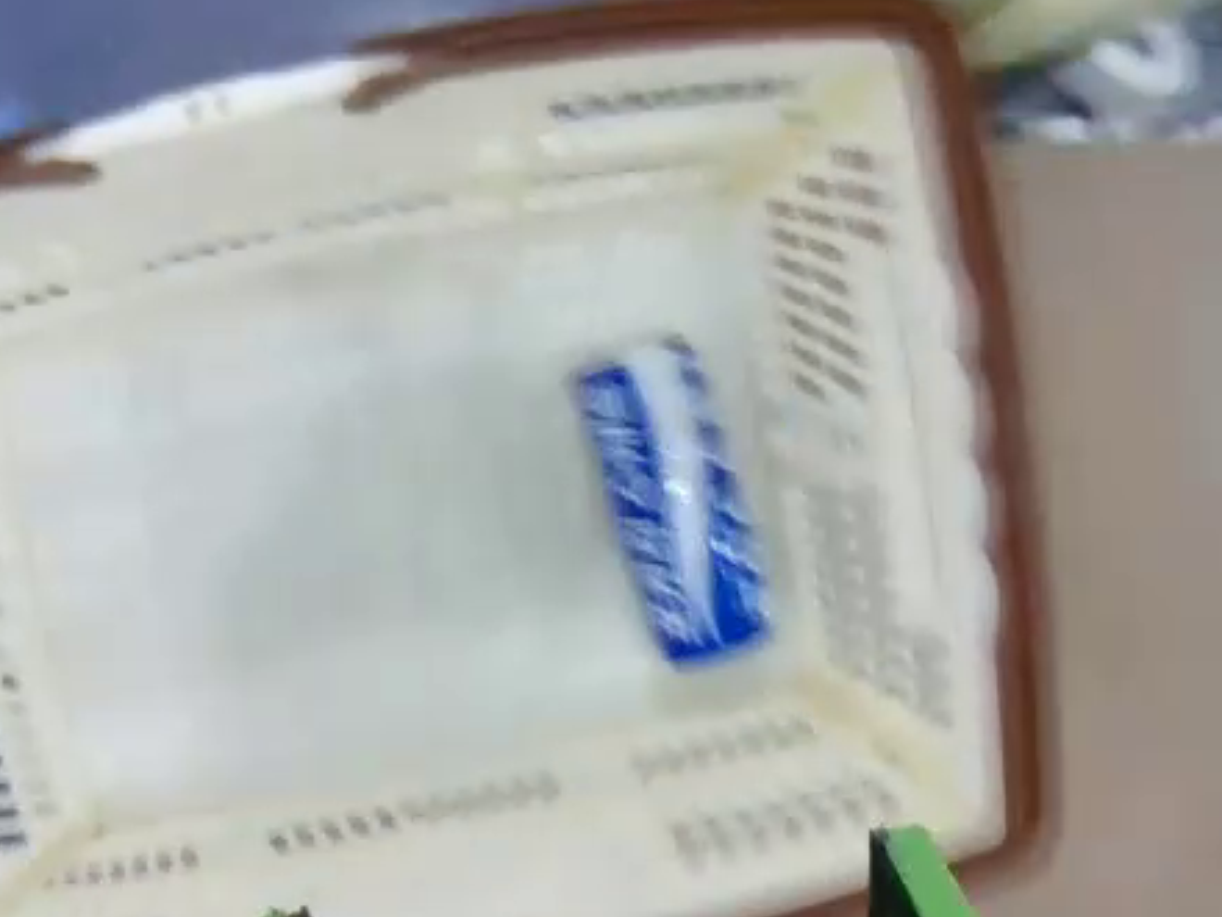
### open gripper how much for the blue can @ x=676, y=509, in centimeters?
roughly 5.7 centimeters

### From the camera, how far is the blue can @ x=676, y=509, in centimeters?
roughly 42.1 centimeters

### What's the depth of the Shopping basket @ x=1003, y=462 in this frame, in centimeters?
roughly 24.2 centimeters

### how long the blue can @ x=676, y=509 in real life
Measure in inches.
roughly 5.4 inches

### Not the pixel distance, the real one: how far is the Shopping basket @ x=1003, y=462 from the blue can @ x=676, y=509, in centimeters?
roughly 18.9 centimeters

